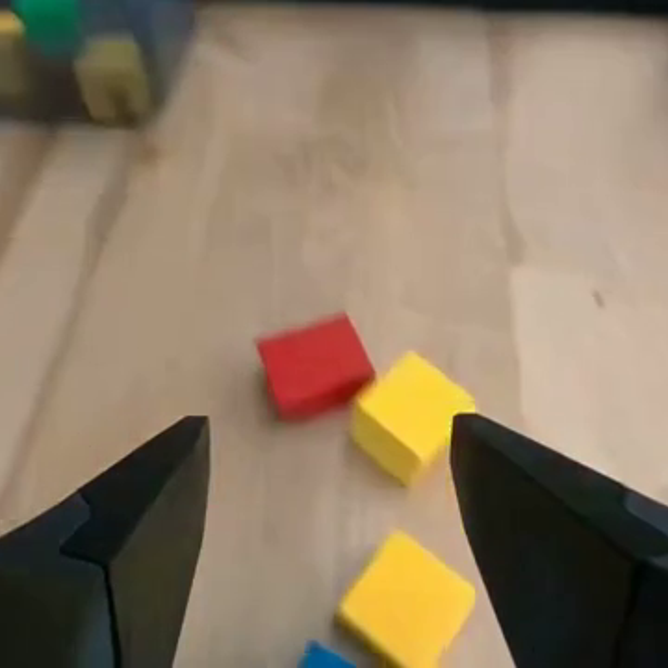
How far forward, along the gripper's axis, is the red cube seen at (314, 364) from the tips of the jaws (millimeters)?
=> 109 millimeters
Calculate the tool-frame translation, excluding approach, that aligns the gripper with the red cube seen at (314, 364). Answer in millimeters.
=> 6 millimeters to the right, 32 millimeters down
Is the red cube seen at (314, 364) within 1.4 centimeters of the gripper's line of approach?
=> No
